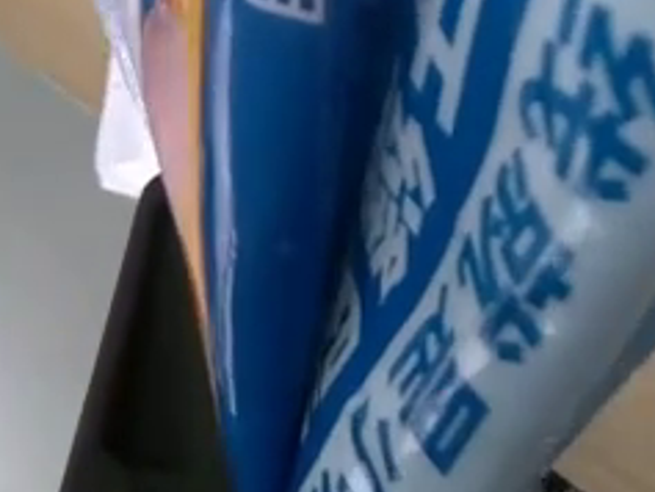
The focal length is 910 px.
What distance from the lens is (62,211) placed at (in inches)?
58.76

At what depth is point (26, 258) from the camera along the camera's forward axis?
1.527m

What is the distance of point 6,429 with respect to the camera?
1552mm

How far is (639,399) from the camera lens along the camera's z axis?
38.9 cm

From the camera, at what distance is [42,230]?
4.957 ft

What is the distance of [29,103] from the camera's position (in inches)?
59.80

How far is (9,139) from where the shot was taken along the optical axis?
1.538 m

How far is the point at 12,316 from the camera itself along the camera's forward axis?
154.7 cm

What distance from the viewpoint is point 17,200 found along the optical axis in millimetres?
1535
